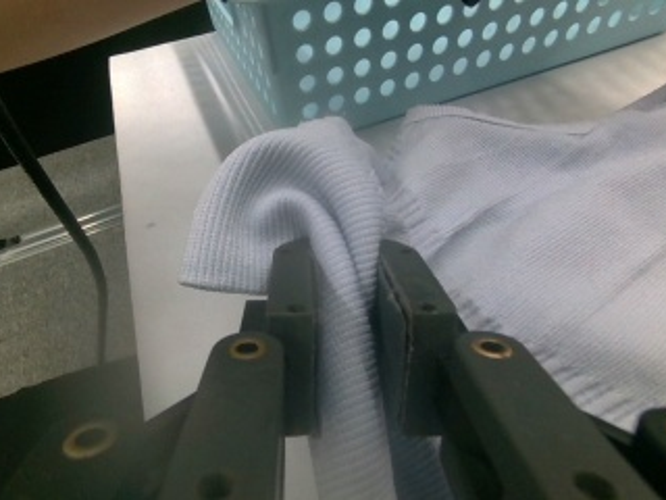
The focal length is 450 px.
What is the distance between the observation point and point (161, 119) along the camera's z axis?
11.10 inches

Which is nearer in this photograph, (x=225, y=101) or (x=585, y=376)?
(x=585, y=376)

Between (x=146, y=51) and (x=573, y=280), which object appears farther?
(x=146, y=51)

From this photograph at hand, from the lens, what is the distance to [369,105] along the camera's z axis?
24.7cm

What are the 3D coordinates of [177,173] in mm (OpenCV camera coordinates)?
(-86, -42, 245)

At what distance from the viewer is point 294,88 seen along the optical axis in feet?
0.726

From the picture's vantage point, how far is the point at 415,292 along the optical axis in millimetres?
82

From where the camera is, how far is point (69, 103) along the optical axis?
1082 millimetres

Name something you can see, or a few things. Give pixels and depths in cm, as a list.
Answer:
- ribbed bottom hem [319,209]: 11.5 cm

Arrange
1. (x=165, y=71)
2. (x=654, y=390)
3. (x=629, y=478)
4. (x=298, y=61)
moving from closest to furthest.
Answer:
(x=629, y=478) → (x=654, y=390) → (x=298, y=61) → (x=165, y=71)

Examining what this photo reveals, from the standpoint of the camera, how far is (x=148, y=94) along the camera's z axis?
0.999 feet

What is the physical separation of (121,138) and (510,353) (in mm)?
269

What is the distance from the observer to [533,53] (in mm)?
269

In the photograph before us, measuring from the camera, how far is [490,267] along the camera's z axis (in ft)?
0.595

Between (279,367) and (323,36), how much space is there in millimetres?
184

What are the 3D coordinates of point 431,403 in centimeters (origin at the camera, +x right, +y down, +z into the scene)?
(1.7, 2.6, 7.8)

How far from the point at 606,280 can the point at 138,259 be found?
19.4cm
